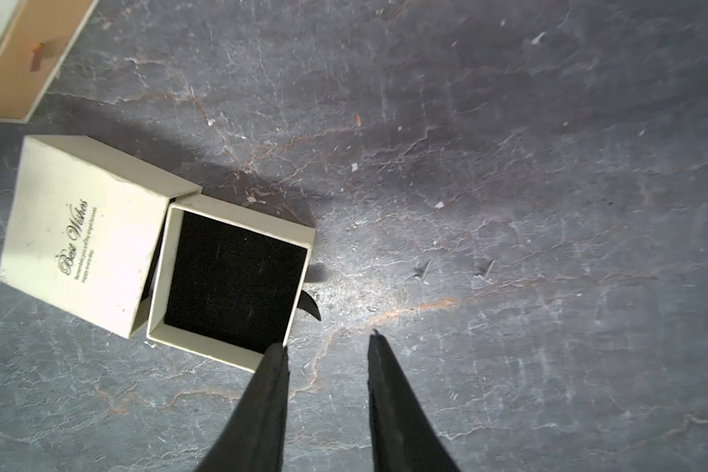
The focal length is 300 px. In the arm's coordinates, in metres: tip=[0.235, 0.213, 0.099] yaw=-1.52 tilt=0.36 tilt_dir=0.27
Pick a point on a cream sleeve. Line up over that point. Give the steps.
Cream sleeve: pixel (87, 234)
Where the gripper would land: (337, 268)
Gap right in the picture ≈ -0.129 m
Gap up in the picture ≈ 0.025 m
Picture right, in the arm's axes = (cos(yaw), sin(yaw)) = (cos(-1.52), sin(-1.52)) = (0.051, -0.999)
Picture up, in the arm's axes = (-sin(yaw), cos(yaw)) = (0.999, 0.051)
Move = gap right * picture right + gap up * picture up = -0.129 * (0.051, -0.999) + 0.025 * (0.999, 0.051) = (0.018, 0.130) m
Goal = tip + move = (0.235, 0.213) + (0.018, 0.130) = (0.253, 0.343) m
Length of the move = sqrt(0.018^2 + 0.130^2) = 0.131 m
Lined up to begin with (within 0.02 m)? 0.131 >= 0.02, so no
